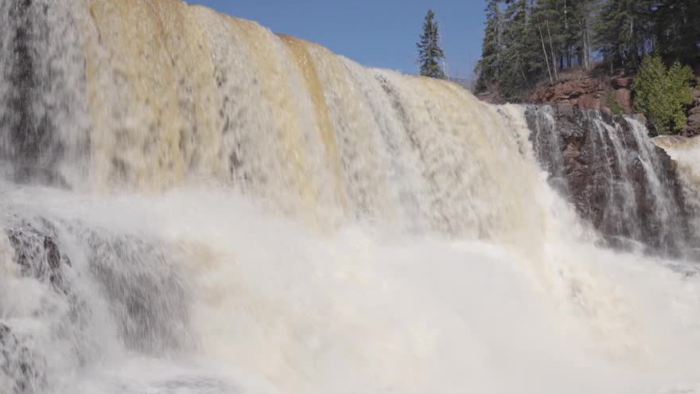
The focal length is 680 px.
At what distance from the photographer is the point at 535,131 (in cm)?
1534

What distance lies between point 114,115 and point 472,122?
731 cm

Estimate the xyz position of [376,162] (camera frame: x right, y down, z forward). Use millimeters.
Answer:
(474, -599, 11987)

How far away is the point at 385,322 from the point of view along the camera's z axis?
872 cm

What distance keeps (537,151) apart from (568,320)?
490 centimetres

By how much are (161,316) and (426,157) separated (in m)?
7.12

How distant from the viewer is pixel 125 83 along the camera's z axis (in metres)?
9.66

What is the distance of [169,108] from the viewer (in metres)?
9.92

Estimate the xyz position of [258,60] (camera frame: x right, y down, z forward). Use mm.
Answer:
(-1459, -2178, 11116)

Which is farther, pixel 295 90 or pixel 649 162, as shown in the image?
pixel 649 162

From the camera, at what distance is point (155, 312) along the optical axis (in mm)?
6913

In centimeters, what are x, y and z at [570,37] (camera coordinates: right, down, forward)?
(1415, -1020, 4300)

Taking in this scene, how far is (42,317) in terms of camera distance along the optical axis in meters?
5.69

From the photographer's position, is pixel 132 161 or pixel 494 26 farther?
pixel 494 26

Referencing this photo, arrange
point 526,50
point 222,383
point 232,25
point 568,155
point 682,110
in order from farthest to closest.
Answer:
point 526,50 > point 682,110 > point 568,155 > point 232,25 > point 222,383

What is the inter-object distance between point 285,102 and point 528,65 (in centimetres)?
3913

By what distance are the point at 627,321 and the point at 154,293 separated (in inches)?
324

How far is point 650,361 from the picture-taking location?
10705mm

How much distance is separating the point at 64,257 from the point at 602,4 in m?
41.1

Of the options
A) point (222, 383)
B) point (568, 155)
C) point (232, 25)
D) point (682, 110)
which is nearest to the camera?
point (222, 383)

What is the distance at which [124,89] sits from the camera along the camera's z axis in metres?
9.63

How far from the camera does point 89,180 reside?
9.08 m

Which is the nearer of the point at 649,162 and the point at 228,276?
the point at 228,276
